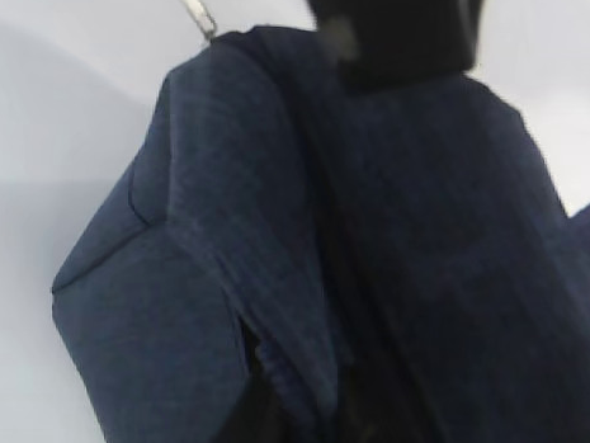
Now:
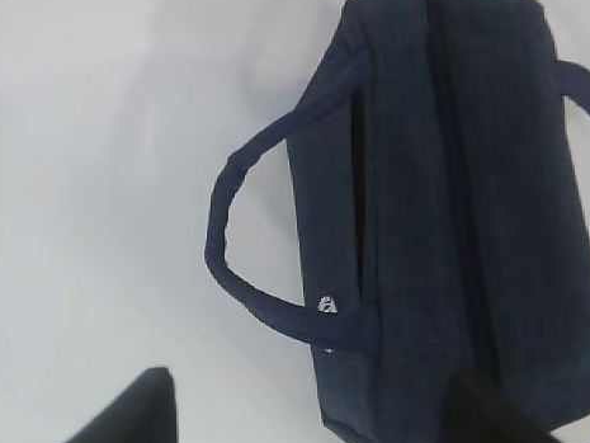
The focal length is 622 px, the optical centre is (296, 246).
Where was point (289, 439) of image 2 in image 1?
out of view
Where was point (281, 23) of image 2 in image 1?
[19, 75]
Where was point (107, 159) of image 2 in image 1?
out of view
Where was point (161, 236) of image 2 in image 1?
out of view
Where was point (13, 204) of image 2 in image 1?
out of view
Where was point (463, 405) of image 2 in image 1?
on the gripper
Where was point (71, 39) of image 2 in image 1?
out of view
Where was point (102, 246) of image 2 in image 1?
out of view
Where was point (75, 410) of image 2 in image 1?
out of view
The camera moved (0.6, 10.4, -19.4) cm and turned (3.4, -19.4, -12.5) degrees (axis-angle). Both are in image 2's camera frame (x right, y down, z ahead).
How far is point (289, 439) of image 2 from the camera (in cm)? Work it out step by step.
Match in image 1: out of view, so can't triangulate
Depth ≈ 46.0 cm
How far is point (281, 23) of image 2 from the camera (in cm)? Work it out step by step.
Match in image 1: (19, 75)
Lens distortion: small
With the camera's turn undone = (19, 75) rotated by (-3.4, 19.4, 12.5) degrees = (281, 96)
Shift in y = 96 - 23 = 73 px
Pixels from centre = 96 - 246 = -150 px
Depth = (focal length · move down - pixels from centre · move ahead) / shift = (622 · 10.4 - (-150) · (-19.4)) / 73 = (6468.8 - 2910) / 73 = 3558.8 / 73 = 48.8 cm
